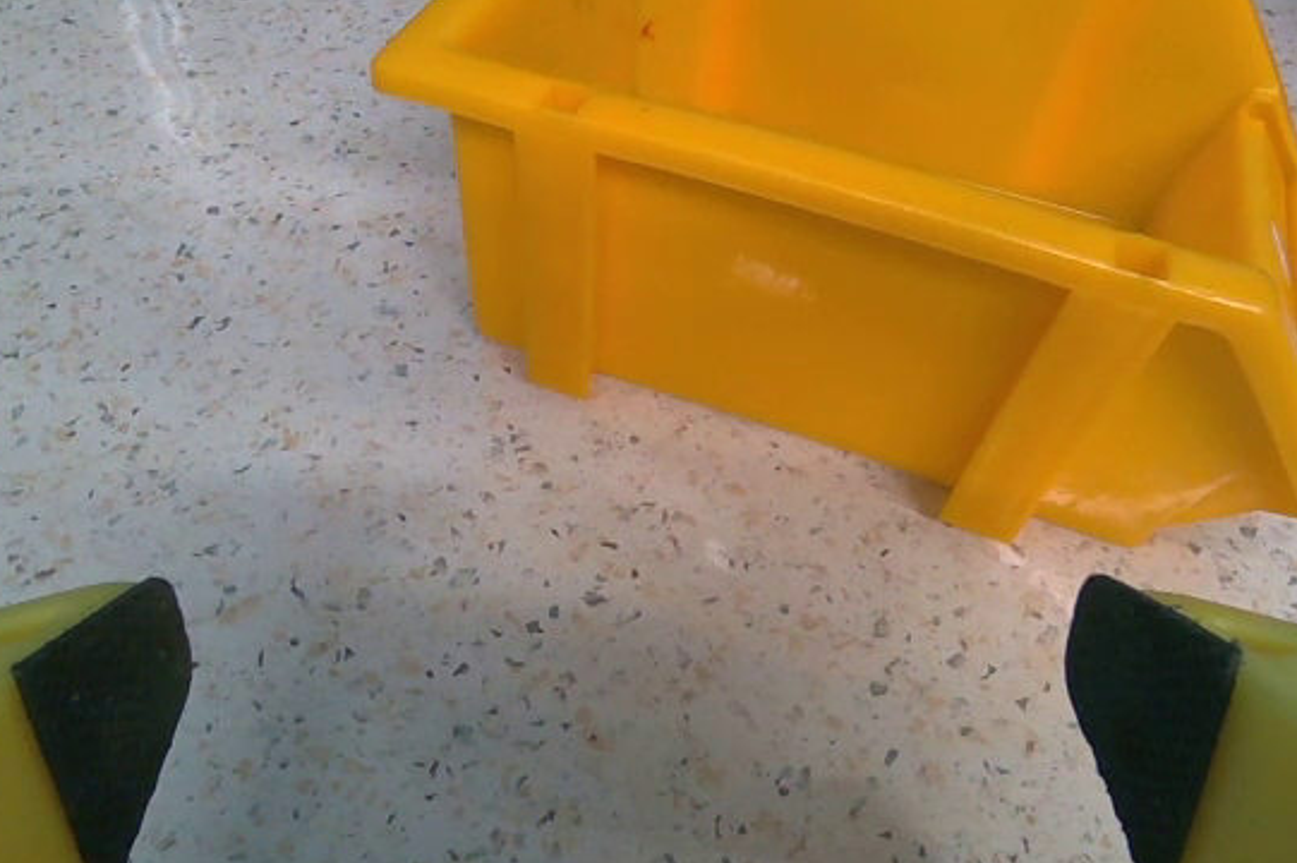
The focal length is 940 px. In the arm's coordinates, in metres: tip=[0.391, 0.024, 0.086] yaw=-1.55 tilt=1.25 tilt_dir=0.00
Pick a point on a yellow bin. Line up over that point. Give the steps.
Yellow bin: pixel (907, 171)
Spot straight below the gripper: (607, 846)
Gap right in the picture ≈ 0.043 m
Gap up in the picture ≈ 0.072 m
Picture right, in the arm's axes = (cos(yaw), sin(yaw)) = (cos(-1.55), sin(-1.55)) = (0.021, -1.000)
Picture up, in the arm's axes = (-sin(yaw), cos(yaw)) = (1.000, 0.021)
Move = gap right × picture right + gap up × picture up = 0.043 × (0.021, -1.000) + 0.072 × (1.000, 0.021) = (0.073, -0.041) m
New position = tip + move = (0.391, 0.024) + (0.073, -0.041) = (0.464, -0.017) m
Distance to move = √(0.073² + (-0.041)²) = 0.084 m
Lined up before moving (within 0.02 m)? 0.084 ≥ 0.02, so no
